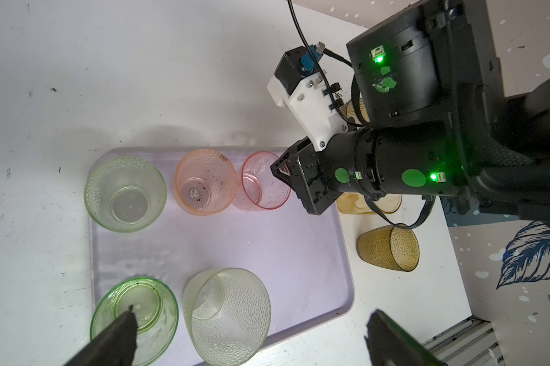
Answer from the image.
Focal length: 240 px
Q1. Which way should the end effector shift to line up with the tray located at 284,243, left or right?
1) left
2) right
A1. 2

Q2. how much further does the gripper need to advance to be level with the tray located at 284,243
1) 46.2 cm
2) 13.1 cm
3) 24.6 cm
4) 7.0 cm
A2. 3

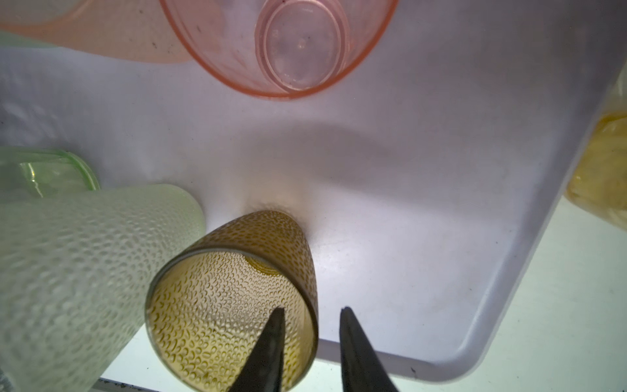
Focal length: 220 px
Q3. Which way should the end effector shift to line up with the frosted green tumbler located at 86,245, left or right?
1) right
2) left
A3. 2

